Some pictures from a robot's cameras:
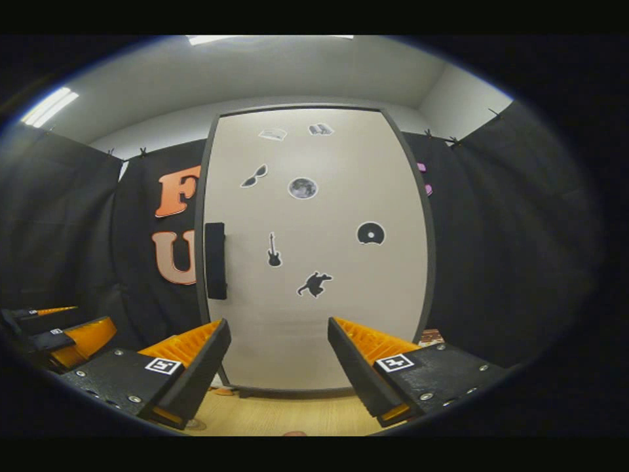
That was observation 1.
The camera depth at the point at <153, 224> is fifty-five centimetres.
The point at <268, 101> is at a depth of one hundred thirteen centimetres.
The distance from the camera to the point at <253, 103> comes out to one hundred eleven centimetres.
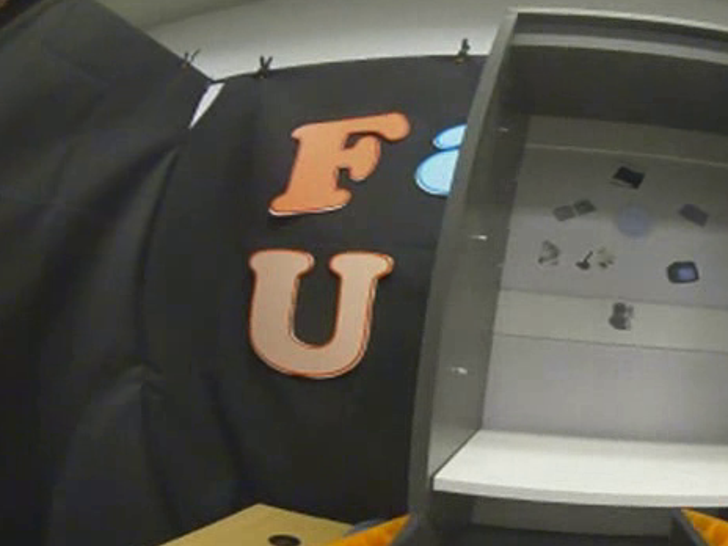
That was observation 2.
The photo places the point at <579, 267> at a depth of twenty-nine centimetres.
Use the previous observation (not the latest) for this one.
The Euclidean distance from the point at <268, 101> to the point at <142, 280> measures one hundred forty-one centimetres.
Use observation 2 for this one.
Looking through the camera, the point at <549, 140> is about thirty-one centimetres away.
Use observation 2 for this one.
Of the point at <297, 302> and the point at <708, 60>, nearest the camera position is the point at <708, 60>.
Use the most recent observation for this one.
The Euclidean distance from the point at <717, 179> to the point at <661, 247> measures seven centimetres.
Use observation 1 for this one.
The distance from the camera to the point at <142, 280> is fifty-five centimetres.
